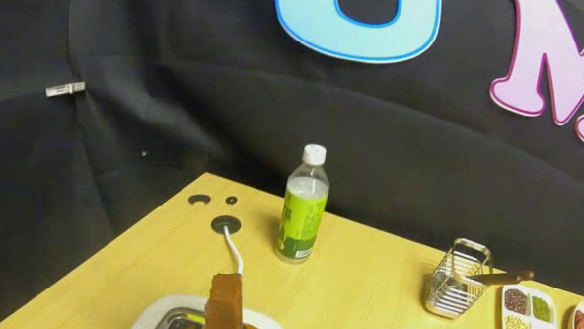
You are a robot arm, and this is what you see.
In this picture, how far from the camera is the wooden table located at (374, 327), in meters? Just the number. 0.407
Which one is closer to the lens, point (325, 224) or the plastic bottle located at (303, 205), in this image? plastic bottle located at (303, 205)
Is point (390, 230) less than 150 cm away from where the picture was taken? yes
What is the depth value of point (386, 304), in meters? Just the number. 0.454
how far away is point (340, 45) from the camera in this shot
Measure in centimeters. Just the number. 55.8
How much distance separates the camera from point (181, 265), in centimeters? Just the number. 47.0
